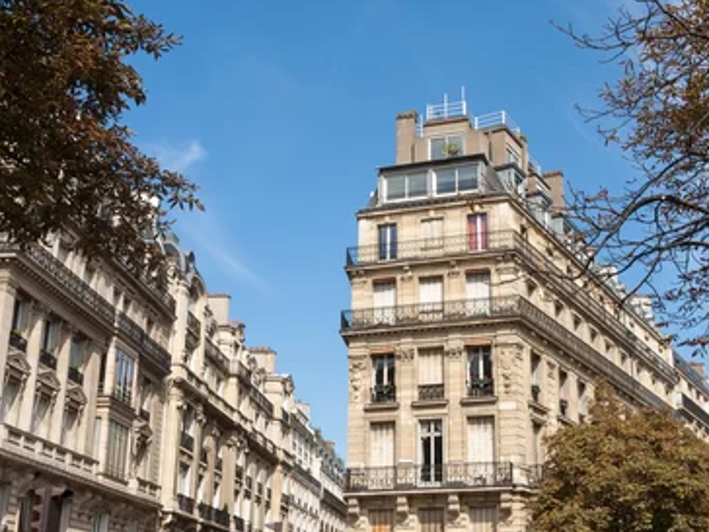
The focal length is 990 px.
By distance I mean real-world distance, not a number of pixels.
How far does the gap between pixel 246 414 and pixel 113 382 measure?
25.0m

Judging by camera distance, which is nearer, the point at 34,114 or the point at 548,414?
the point at 34,114

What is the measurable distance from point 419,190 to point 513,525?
15.0m

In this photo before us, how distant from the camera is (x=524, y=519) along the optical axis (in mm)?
37901

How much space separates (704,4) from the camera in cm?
1012

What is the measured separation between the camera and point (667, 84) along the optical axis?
34.7 feet

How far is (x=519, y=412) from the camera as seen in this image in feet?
127

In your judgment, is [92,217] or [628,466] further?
[628,466]

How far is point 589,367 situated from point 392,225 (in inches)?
486

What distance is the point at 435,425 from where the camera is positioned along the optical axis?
1577 inches

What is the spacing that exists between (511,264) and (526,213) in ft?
12.5

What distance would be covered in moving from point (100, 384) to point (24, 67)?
38.4 meters

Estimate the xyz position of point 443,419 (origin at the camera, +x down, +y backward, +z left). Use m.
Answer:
(6.26, -39.85, -3.60)

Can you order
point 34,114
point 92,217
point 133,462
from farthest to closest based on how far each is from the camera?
1. point 133,462
2. point 92,217
3. point 34,114

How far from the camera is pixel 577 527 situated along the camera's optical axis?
32400mm

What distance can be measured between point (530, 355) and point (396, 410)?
609 cm

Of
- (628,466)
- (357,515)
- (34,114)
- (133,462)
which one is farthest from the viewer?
(133,462)

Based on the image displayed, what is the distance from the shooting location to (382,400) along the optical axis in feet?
135

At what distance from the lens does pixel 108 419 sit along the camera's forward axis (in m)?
46.1

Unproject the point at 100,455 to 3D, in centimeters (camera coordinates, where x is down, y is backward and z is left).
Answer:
(856, -4538, 1143)

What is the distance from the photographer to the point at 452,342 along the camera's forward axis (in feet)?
133

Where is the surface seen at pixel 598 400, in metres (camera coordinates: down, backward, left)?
(5.59, -40.35, -10.17)
